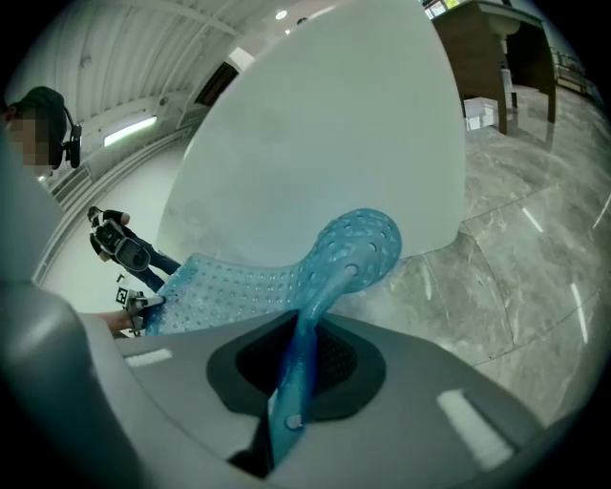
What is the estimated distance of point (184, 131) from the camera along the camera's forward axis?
9.347 feet
